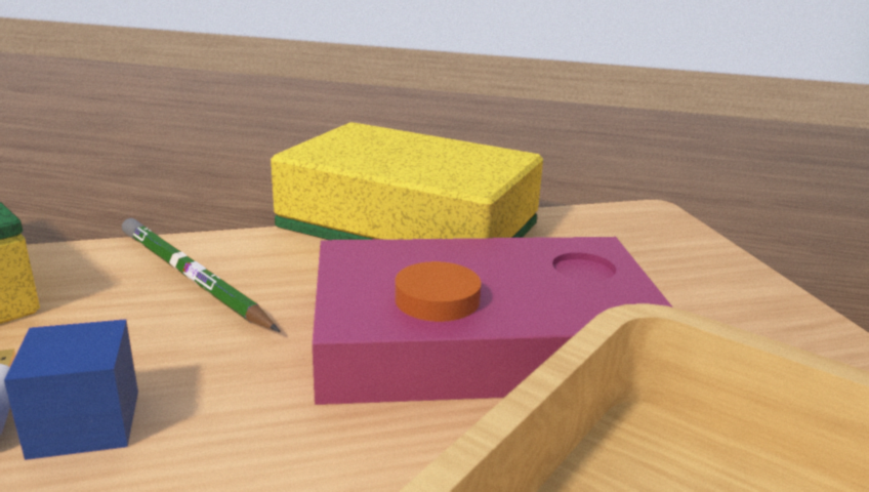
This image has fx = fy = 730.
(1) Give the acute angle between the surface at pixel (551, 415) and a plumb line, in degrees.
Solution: about 0°
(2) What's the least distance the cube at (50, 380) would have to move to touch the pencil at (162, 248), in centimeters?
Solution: about 4.9 cm
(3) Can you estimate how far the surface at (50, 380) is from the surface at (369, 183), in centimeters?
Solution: about 16.2 cm
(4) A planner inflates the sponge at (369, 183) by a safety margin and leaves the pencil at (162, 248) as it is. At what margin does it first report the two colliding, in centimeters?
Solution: about 5.2 cm
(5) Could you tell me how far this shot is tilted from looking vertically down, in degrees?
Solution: about 65°
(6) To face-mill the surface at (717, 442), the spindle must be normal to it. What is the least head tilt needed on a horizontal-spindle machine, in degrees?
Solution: about 90°
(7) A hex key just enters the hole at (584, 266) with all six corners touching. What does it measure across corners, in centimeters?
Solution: about 2.4 cm
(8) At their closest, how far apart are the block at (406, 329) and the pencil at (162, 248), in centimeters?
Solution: about 1.4 cm
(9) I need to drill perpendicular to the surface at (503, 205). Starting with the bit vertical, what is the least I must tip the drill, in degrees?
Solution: about 90°
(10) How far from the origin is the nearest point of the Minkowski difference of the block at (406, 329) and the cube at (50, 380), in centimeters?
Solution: about 5.5 cm
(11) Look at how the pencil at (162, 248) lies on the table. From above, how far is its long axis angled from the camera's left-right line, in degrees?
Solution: about 46°
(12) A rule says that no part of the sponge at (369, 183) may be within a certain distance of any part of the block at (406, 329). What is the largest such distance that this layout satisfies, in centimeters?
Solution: about 0.9 cm
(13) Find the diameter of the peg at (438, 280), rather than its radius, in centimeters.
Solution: about 3.0 cm
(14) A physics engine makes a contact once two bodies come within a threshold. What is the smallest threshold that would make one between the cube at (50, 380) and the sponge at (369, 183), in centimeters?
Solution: about 13.0 cm
